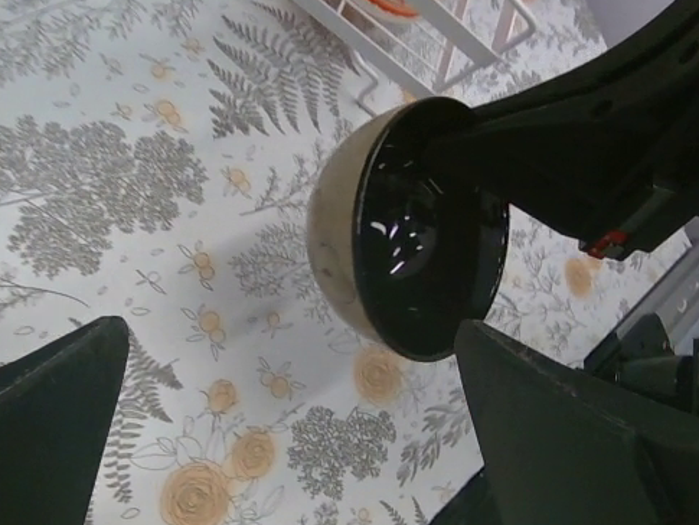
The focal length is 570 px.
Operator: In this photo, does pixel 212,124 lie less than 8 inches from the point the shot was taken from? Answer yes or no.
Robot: No
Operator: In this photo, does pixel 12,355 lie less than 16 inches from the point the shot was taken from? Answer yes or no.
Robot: Yes
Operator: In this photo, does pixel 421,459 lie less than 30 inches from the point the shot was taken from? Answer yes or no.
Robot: Yes
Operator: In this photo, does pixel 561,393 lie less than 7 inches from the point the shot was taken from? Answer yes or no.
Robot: Yes
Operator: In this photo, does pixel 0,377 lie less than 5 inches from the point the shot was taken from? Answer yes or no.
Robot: Yes
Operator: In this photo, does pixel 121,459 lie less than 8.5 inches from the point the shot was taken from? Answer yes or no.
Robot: No
